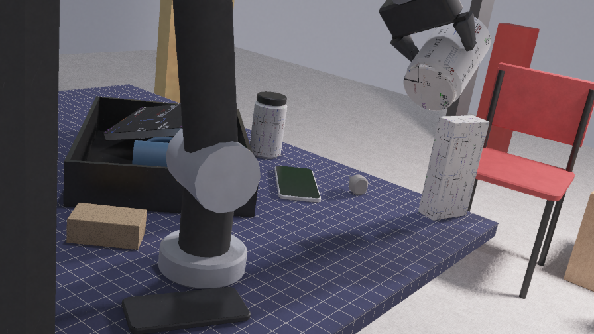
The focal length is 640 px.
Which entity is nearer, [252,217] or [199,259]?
[199,259]

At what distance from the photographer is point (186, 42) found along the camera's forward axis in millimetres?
725

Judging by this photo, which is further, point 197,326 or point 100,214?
point 100,214

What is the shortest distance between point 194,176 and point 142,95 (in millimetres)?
980

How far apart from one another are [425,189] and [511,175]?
1.549 meters

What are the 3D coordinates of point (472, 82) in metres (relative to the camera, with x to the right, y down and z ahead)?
(0.778, -0.375, 2.823)

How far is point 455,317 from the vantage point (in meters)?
2.366

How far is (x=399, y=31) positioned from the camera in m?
0.955

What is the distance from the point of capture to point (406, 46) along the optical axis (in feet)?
3.212

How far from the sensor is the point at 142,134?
3.892 ft

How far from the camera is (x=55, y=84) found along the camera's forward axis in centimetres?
35.7

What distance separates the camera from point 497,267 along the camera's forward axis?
2815 mm

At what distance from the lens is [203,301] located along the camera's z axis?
2.548ft

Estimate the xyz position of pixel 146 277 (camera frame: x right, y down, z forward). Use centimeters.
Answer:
(-19.5, 14.4, 82.7)

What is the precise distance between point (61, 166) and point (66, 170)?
185 millimetres

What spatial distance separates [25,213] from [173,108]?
0.923m

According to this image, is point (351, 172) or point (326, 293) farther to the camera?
point (351, 172)
